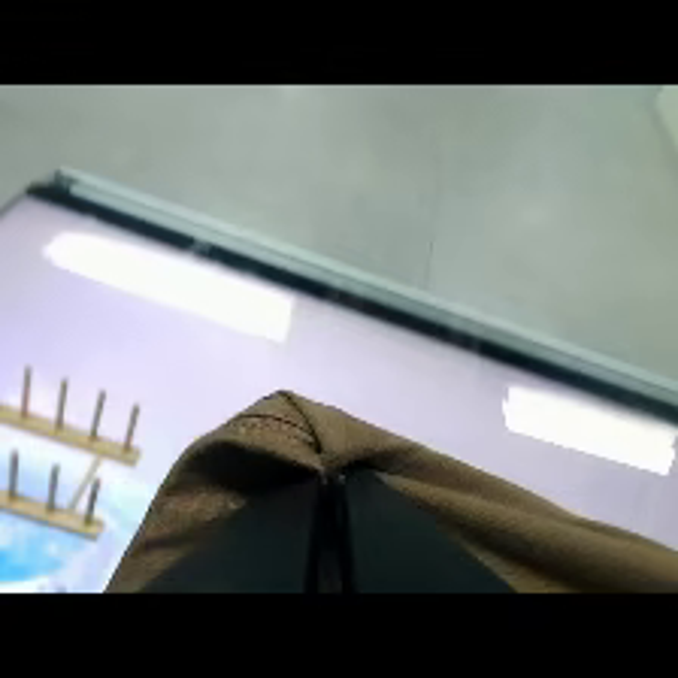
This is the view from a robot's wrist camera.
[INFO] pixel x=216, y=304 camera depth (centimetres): 100
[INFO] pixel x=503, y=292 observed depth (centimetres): 117
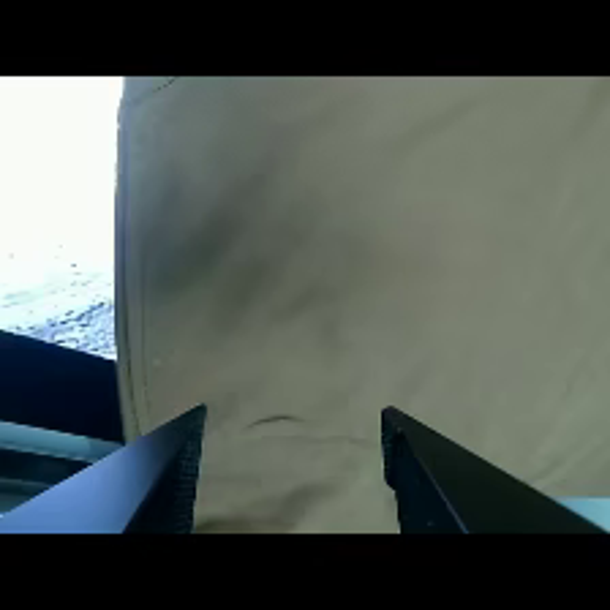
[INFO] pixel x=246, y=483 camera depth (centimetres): 32
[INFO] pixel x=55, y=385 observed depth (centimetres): 26
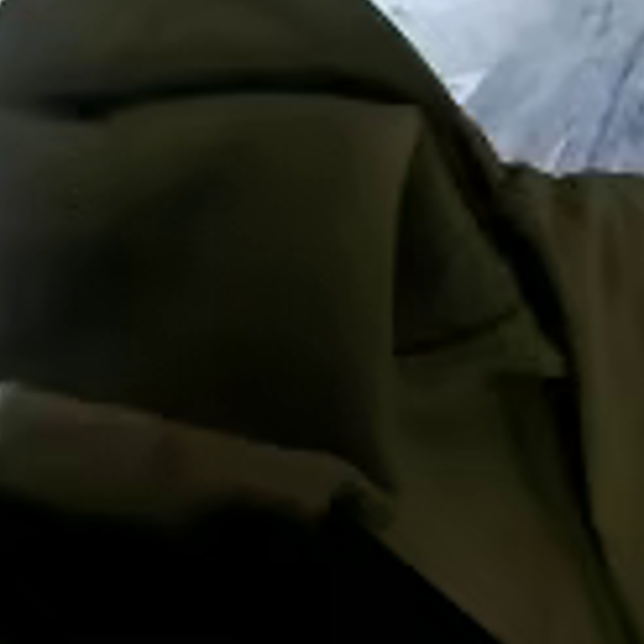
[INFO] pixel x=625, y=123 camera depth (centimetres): 31
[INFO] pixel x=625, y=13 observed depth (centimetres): 30
